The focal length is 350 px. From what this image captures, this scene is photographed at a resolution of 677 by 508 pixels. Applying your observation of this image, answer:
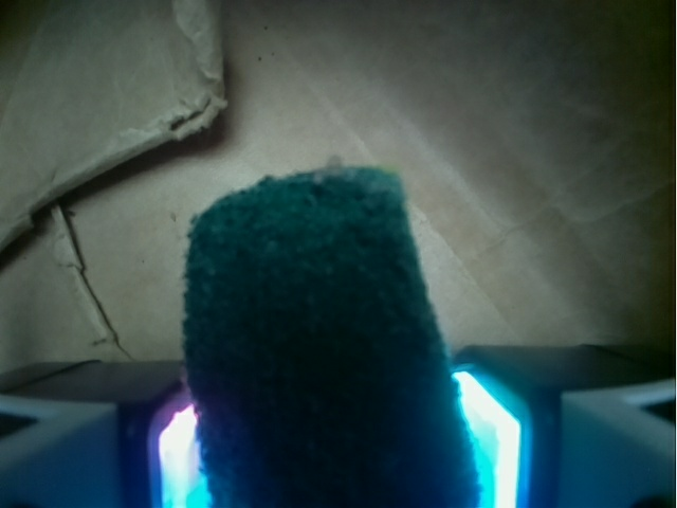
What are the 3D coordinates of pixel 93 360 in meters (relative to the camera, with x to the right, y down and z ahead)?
(-0.043, 0.019, 0.064)

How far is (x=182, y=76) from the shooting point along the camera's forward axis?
65 mm

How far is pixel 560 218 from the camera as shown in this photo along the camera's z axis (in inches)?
2.53

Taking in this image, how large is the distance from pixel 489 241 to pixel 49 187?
0.285 ft

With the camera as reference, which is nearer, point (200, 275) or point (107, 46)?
point (200, 275)

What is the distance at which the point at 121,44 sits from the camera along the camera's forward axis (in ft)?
0.224

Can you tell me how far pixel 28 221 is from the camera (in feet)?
0.207

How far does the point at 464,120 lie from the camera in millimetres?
67

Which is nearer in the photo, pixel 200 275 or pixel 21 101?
pixel 200 275

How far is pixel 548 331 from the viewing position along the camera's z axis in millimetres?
67

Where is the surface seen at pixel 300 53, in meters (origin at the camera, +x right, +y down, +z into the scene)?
(-0.004, -0.043, 0.071)

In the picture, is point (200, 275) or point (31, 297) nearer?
point (200, 275)

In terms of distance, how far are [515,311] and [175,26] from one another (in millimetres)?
89

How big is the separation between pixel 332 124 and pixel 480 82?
0.095ft

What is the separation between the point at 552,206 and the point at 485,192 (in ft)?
0.042

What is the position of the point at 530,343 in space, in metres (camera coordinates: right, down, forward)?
(0.041, 0.017, 0.067)

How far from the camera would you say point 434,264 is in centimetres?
6.8

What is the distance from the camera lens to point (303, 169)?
6.9 cm

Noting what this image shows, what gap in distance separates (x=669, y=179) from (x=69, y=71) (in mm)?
117

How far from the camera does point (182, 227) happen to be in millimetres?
68
